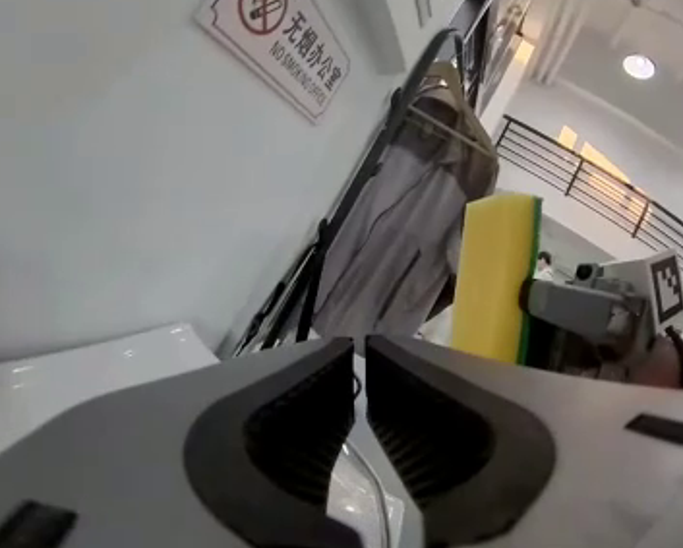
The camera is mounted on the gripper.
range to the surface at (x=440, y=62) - 556 millimetres
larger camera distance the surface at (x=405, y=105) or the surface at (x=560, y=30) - the surface at (x=560, y=30)
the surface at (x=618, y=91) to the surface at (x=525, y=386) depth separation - 2672 millimetres
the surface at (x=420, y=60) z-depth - 471 millimetres
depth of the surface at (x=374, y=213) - 763 millimetres
